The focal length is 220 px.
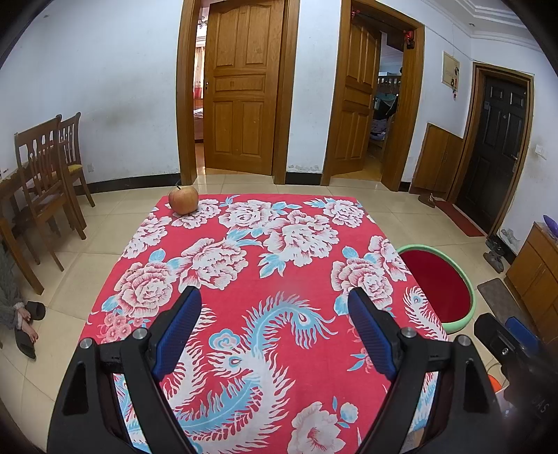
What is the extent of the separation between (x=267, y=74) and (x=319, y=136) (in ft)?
2.518

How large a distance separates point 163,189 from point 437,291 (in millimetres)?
2090

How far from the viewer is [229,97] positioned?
176.9 centimetres

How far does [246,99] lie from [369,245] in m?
1.916

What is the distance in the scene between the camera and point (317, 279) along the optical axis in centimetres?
33.1

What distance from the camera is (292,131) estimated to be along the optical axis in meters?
1.716

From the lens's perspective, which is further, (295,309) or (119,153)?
(119,153)

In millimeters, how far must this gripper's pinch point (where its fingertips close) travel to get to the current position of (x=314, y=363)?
154

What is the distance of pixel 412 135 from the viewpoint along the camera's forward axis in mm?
1794

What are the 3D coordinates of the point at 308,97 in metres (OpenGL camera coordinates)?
(0.266, 1.125, -1.546)

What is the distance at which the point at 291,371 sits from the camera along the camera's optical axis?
0.207m

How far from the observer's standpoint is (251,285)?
1.024ft

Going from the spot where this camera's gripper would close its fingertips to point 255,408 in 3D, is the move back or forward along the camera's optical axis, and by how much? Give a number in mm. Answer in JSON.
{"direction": "forward", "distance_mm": 36}

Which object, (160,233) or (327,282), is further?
(160,233)

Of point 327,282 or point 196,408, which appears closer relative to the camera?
point 196,408

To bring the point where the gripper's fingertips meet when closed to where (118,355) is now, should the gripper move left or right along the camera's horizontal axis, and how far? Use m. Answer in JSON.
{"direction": "left", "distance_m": 0.061}

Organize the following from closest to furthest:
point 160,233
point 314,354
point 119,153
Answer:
point 314,354 < point 160,233 < point 119,153

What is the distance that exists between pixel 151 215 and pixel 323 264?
40.3 centimetres

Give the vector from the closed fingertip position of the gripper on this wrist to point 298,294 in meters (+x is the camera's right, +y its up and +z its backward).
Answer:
(0.031, -0.057, -0.174)

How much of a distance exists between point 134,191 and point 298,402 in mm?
2191

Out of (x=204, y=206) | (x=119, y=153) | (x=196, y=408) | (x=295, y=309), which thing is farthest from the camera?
(x=119, y=153)

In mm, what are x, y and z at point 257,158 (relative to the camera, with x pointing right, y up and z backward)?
(-201, 734, -2066)

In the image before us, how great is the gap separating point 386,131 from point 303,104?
2.236 m

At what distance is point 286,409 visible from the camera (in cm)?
16.8

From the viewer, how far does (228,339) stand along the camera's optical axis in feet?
0.771

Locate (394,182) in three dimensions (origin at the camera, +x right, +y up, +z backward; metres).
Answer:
(1.338, 0.559, -2.143)

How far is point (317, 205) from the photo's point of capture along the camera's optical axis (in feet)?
1.753
